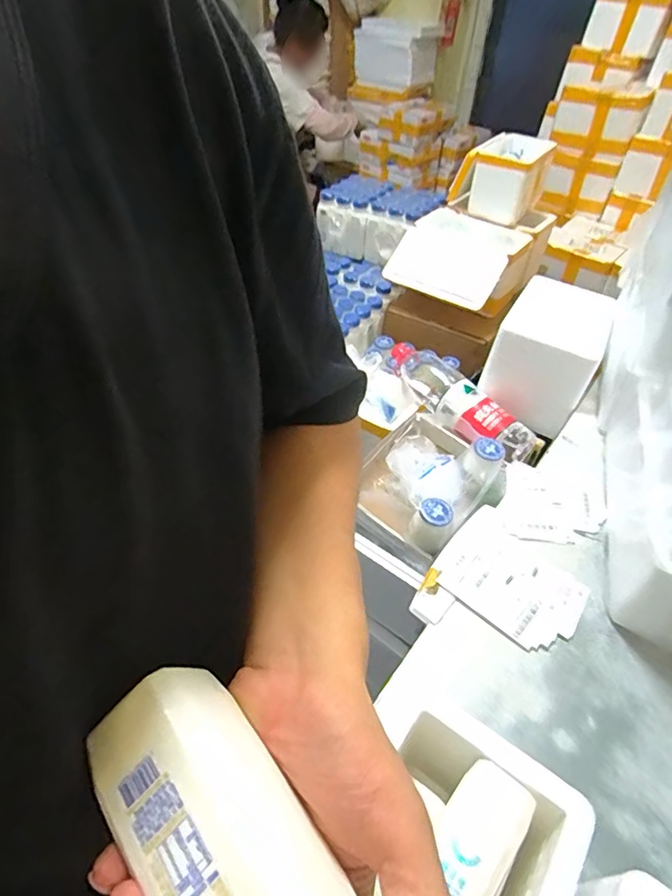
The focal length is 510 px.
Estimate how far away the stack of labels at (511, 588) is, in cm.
65.8
